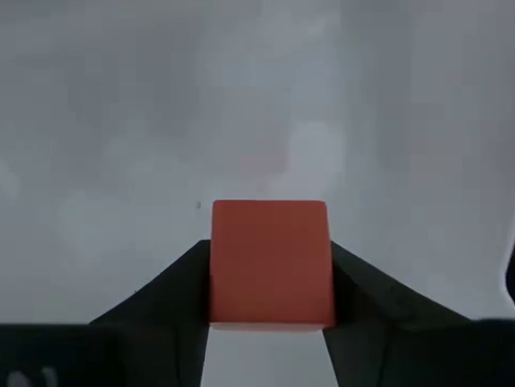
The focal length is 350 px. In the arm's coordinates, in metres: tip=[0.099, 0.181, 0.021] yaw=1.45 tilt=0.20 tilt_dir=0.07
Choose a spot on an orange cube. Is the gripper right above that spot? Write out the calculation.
Orange cube: at (270, 247)
Spot straight below the gripper: (261, 255)
Offset right in the picture ≈ -0.001 m
Offset up in the picture ≈ 0.020 m
Picture right, in the arm's axes = (cos(yaw), sin(yaw)) = (cos(1.45), sin(1.45)) = (0.121, 0.993)
Picture up, in the arm's axes = (-sin(yaw), cos(yaw)) = (-0.993, 0.121)
Move = offset right · picture right + offset up · picture up = -0.001 · (0.121, 0.993) + 0.020 · (-0.993, 0.121) = (-0.020, 0.001) m
Target = tip + move = (0.099, 0.181) + (-0.020, 0.001) = (0.079, 0.182) m
Length of the move = √((-0.020)² + 0.001²) = 0.02002 m
Lined up (within 0.02 m)? 0.02002 ≥ 0.02, so no
